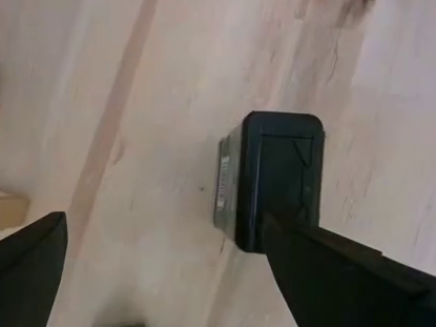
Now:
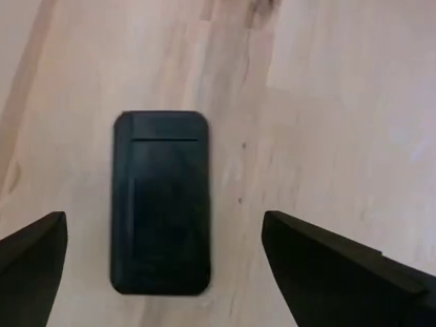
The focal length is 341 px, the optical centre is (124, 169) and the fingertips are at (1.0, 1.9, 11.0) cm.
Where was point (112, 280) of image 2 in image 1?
[239, 241]
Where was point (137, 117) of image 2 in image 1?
[264, 117]
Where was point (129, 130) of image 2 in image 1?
[258, 129]
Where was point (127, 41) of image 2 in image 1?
[224, 36]
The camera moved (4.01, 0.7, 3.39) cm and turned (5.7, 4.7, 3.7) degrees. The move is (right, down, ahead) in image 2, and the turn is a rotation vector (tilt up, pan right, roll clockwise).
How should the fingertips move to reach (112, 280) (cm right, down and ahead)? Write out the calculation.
Match in image 1: (239, 241)
Lens distortion: small
With the camera's turn undone = (239, 241) rotated by (-5.7, -4.7, -3.7) degrees = (217, 268)
Parallax in x = 217 − 112 = 105 px
Pixels from centre = 217 − 124 = 93 px
Depth = (focal length × move right − pixels from centre × move ahead) / parallax = (341 × 4.01 − 93 × 3.39) / 105 = (1367.41 − 315.27) / 105 = 1052.14 / 105 = 10.0 cm
Right of the camera = (x − centre x) × depth / focal length = (112 − 124) × 10.0 / 341 = -0.4 cm
Down from the camera = (y − centre y) × depth / focal length = (280 − 169) × 10.0 / 341 = 3.3 cm
Offset = (right, down, depth) − fingertips = (-0.4, 3.3, 10.0) − (1.0, 1.9, 11.0) = (-1.4, 1.4, -1.0) cm
If I closed now, would that point be between the fingertips? maybe
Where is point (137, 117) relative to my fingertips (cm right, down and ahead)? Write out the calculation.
Match in image 1: (264, 117)
Lens distortion: small
With the camera's turn undone = (264, 117) rotated by (-5.7, -4.7, -3.7) degrees = (229, 145)
Parallax in x = 229 − 137 = 92 px
Pixels from centre = 229 − 124 = 105 px
Depth = (focal length × move right − pixels from centre × move ahead) / parallax = (341 × 4.01 − 105 × 3.39) / 92 = (1367.41 − 355.95) / 92 = 1011.46 / 92 = 11.0 cm
Right of the camera = (x − centre x) × depth / focal length = (137 − 124) × 11.0 / 341 = 0.4 cm
Down from the camera = (y − centre y) × depth / focal length = (117 − 169) × 11.0 / 341 = -1.7 cm
Offset = (right, down, depth) − fingertips = (0.4, -1.7, 11.0) − (1.0, 1.9, 11.0) = (-0.6, -3.6, 0.0) cm
If I closed now, would that point be between the fingertips? no
